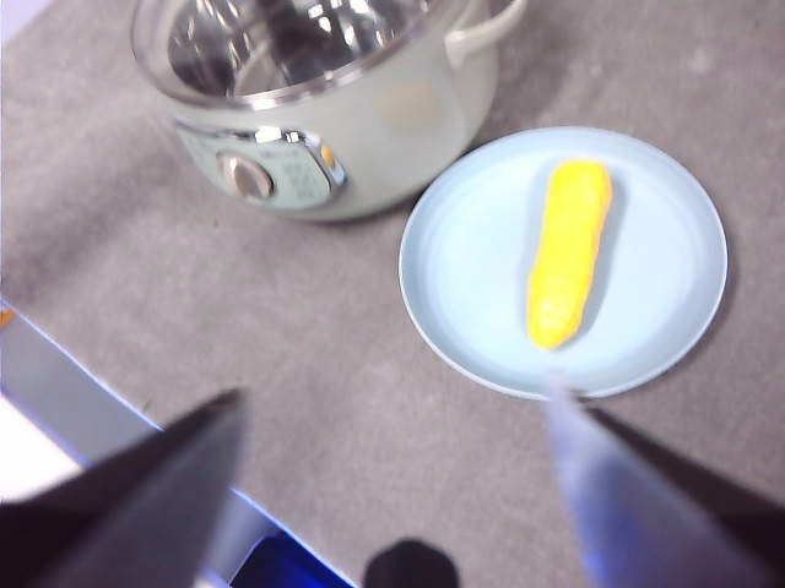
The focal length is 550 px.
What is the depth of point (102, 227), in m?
0.497
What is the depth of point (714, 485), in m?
0.069
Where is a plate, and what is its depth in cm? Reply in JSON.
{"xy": [466, 257], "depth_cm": 38.9}
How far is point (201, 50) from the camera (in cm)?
42.4
